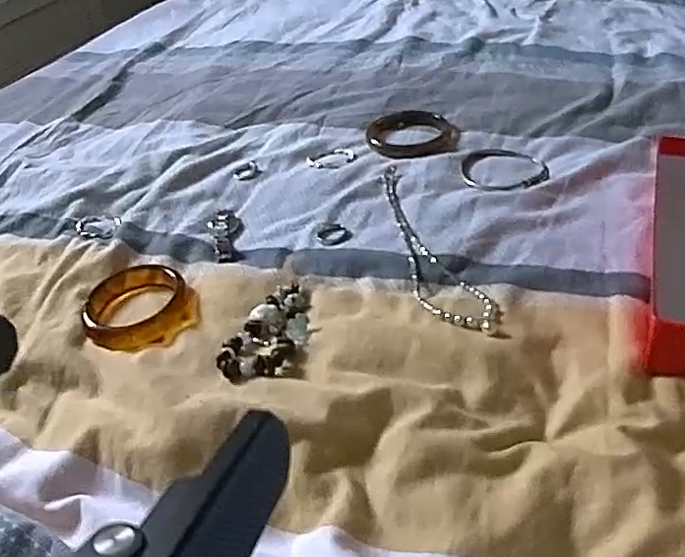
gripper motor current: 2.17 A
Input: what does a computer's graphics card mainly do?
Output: it renders the images and video that get shown on the screen.
Input: Can you estimate how far the point at <458, 521> is from the point at <544, 431>? I need it in centimeters.
Output: 6.5 cm
Input: From the camera, how far is the striped bed at pixel <511, 472>? I need it in centimeters.
Output: 25.0 cm
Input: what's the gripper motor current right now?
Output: the gripper motor current is 2.17 A.
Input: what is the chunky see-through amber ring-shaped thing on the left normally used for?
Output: wearing on the wrist
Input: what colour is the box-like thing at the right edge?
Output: red
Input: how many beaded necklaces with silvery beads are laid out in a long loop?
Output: one
Input: Checking: how far is the point at <458, 521> from my camera right now? I need it in centimeters.
Output: 23.4 cm
